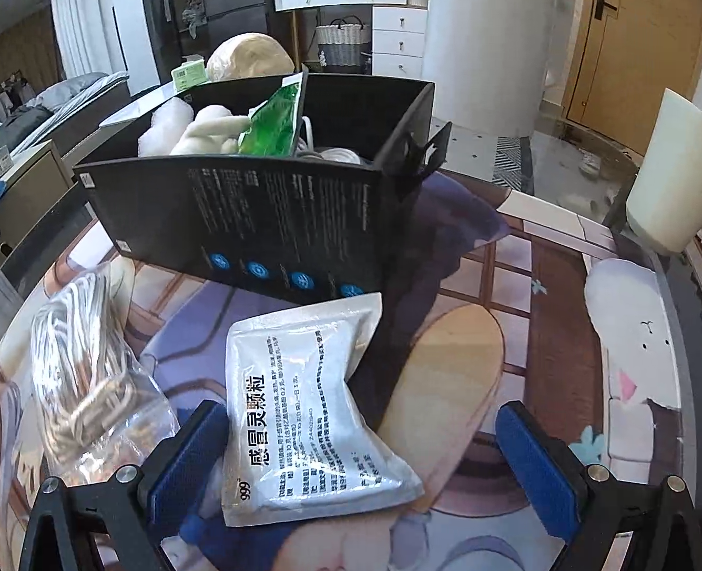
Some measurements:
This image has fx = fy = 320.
How far off is the spot at (304, 51) from whoever took this picture? 72.4 inches
Calculate the distance from the spot at (286, 134) to the spot at (419, 484). 5.5 inches
How far does the spot at (349, 147) lie from the point of view of this shot? 7.7 inches
Which one's further back, the spot at (286, 134) or the spot at (255, 500)? The spot at (286, 134)
